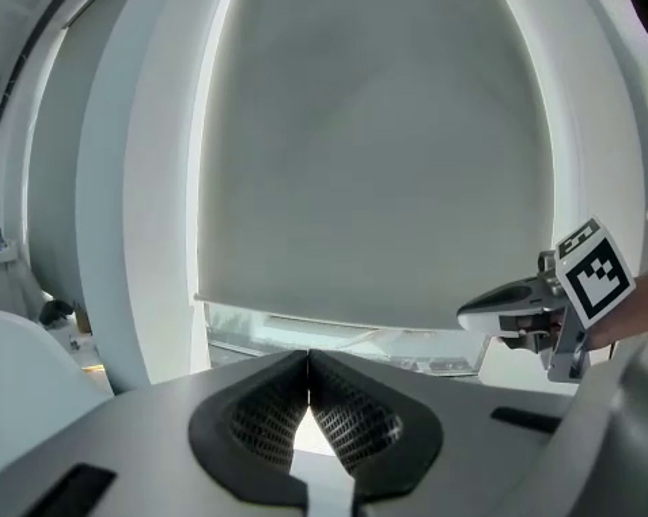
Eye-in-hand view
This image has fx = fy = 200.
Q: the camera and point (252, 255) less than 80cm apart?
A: yes
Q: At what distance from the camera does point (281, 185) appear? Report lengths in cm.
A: about 38.3cm
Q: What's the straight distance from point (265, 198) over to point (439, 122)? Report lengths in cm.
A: about 37.8cm
